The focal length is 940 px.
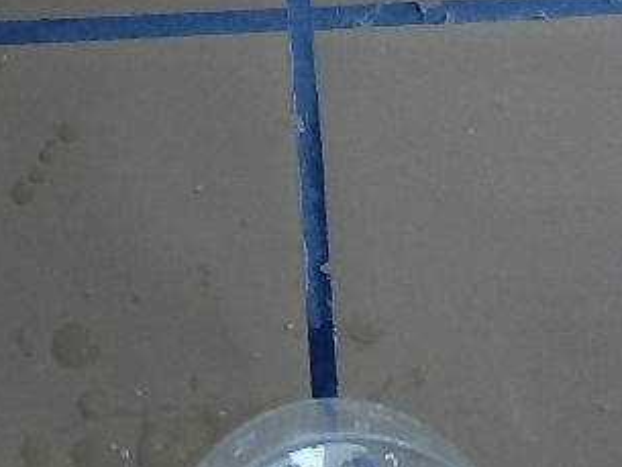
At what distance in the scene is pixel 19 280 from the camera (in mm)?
363

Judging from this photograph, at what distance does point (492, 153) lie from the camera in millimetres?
381

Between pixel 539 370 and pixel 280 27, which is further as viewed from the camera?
pixel 280 27

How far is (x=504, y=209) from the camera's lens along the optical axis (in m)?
0.377

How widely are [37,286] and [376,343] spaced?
0.434 ft

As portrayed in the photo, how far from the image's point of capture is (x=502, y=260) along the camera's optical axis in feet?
1.224

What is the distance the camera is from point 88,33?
15.13 inches

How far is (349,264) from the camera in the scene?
37.0cm

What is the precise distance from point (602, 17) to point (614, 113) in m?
0.041

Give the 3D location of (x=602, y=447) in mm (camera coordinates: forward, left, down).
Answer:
(360, -113, 83)

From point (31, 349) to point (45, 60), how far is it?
0.380ft

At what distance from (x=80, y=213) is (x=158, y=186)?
0.032m

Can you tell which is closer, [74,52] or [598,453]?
[598,453]

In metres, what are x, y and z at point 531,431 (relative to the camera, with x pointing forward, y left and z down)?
(0.360, -0.085, 0.076)

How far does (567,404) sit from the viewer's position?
36.3 centimetres

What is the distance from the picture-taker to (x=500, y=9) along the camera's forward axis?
39.4 cm

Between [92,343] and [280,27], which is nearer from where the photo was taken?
[92,343]

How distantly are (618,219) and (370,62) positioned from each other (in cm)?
11.8

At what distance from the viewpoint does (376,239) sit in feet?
1.222

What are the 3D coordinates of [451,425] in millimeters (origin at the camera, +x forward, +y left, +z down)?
(359, -54, 74)

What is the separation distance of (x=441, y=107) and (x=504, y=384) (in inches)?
4.49
